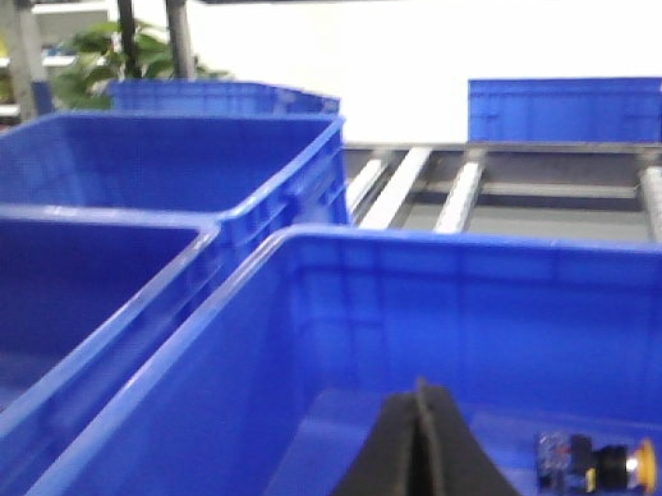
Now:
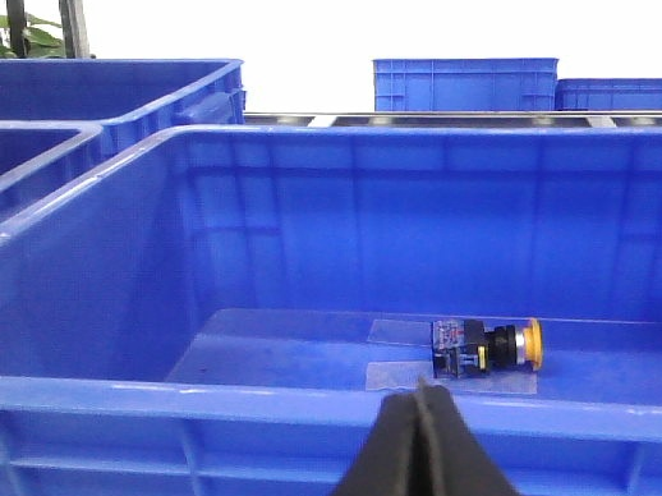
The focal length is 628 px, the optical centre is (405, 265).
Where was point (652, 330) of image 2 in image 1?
out of view
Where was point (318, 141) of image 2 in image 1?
[425, 247]
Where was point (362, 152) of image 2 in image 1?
[468, 259]
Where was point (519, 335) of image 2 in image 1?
[631, 459]
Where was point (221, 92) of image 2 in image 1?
[325, 157]
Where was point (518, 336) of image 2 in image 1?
[629, 460]
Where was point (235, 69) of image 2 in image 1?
[338, 130]
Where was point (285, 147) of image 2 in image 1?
[391, 250]
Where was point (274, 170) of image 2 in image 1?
[379, 271]
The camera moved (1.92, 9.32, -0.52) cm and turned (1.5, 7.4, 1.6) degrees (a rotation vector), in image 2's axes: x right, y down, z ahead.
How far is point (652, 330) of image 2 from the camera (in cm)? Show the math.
In image 1: out of view, so can't triangulate
Depth ≈ 51.2 cm
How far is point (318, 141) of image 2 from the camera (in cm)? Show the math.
In image 1: (425, 247)
Lens distortion: small
Corrected for the turn = (425, 247) rotated by (-1.5, -7.4, -1.6) degrees = (343, 264)
Parallax in y = 264 − 141 = 123 px
Pixels from centre = 264 − 265 = -1 px
Depth = (focal length × move down − pixels from centre × move ahead) ÷ parallax = (628 × 9.32 − (-1) × (-0.52)) ÷ 123 = (5852.96 − 0.52) ÷ 123 = 5852.44 ÷ 123 = 47.6 cm
